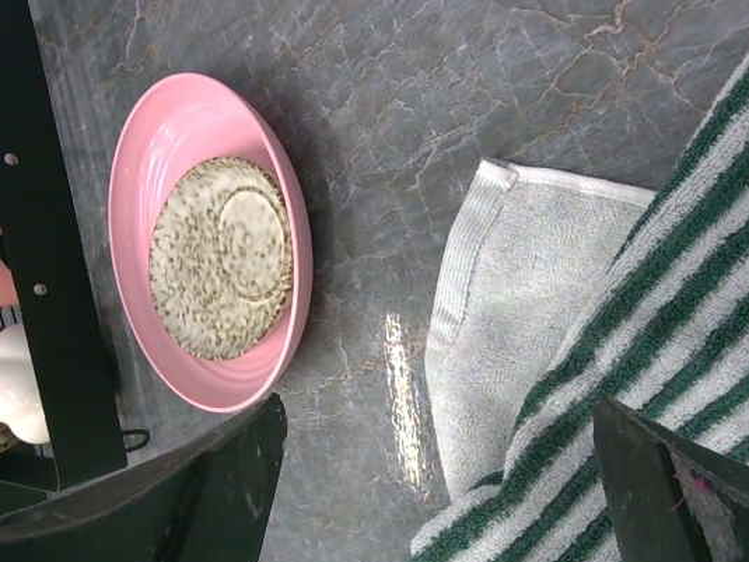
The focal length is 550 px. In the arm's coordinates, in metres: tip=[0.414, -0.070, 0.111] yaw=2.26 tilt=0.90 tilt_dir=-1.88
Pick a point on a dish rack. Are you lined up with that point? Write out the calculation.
Dish rack: at (42, 237)
Where the gripper would land if it went straight down: (544, 369)
Gap right in the picture ≈ -0.399 m
Gap up in the picture ≈ 0.059 m
Picture right, in the arm's axes = (cos(yaw), sin(yaw)) = (cos(2.26), sin(2.26)) = (-0.636, 0.772)
Picture up, in the arm's axes = (-sin(yaw), cos(yaw)) = (-0.772, -0.636)
Move = gap right × picture right + gap up × picture up = -0.399 × (-0.636, 0.772) + 0.059 × (-0.772, -0.636) = (0.208, -0.346) m
New position = tip + move = (0.414, -0.070) + (0.208, -0.346) = (0.622, -0.416) m
Length of the move = √(0.208² + (-0.346)²) = 0.404 m
Lined up (within 0.02 m)? 0.404 ≥ 0.02, so no
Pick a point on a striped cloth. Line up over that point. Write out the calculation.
Striped cloth: at (738, 321)
Where the gripper would land if it went straight down: (544, 369)
Gap right in the picture ≈ 0.063 m
Gap up in the picture ≈ 0.020 m
Picture right, in the arm's axes = (cos(yaw), sin(yaw)) = (cos(2.26), sin(2.26)) = (-0.636, 0.772)
Picture up, in the arm's axes = (-sin(yaw), cos(yaw)) = (-0.772, -0.636)
Move = gap right × picture right + gap up × picture up = 0.063 × (-0.636, 0.772) + 0.020 × (-0.772, -0.636) = (-0.056, 0.036) m
New position = tip + move = (0.414, -0.070) + (-0.056, 0.036) = (0.358, -0.034) m
Length of the move = √((-0.056)² + 0.036²) = 0.067 m
Lined up before moving (within 0.02 m)? 0.067 ≥ 0.02, so no
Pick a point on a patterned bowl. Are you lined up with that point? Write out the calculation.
Patterned bowl: at (188, 119)
Where the gripper would land if it went straight down: (544, 369)
Gap right in the picture ≈ -0.242 m
Gap up in the picture ≈ 0.126 m
Picture right, in the arm's axes = (cos(yaw), sin(yaw)) = (cos(2.26), sin(2.26)) = (-0.636, 0.772)
Picture up, in the arm's axes = (-sin(yaw), cos(yaw)) = (-0.772, -0.636)
Move = gap right × picture right + gap up × picture up = -0.242 × (-0.636, 0.772) + 0.126 × (-0.772, -0.636) = (0.057, -0.267) m
New position = tip + move = (0.414, -0.070) + (0.057, -0.267) = (0.471, -0.337) m
Length of the move = √(0.057² + (-0.267)²) = 0.273 m
Lined up (within 0.02 m)? 0.273 ≥ 0.02, so no
